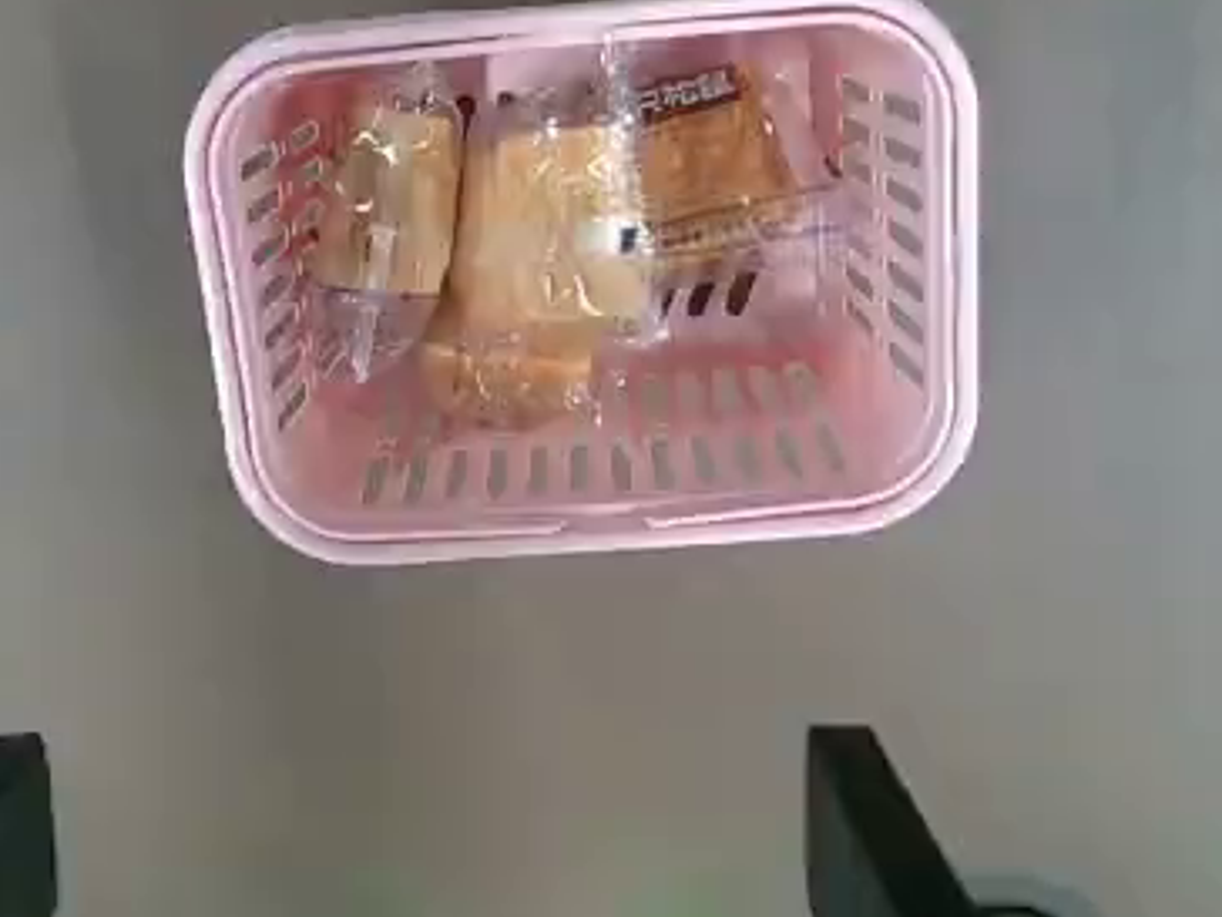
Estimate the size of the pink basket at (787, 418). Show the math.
Physical span ≈ 25.9 cm
Opposite edges: (207, 310), (973, 244)
Span in the image = sqrt((973 - 207)^2 + (310 - 244)^2) = 769 px
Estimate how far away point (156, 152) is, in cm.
61.2
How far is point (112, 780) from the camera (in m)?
0.700
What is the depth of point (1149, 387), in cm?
61.4
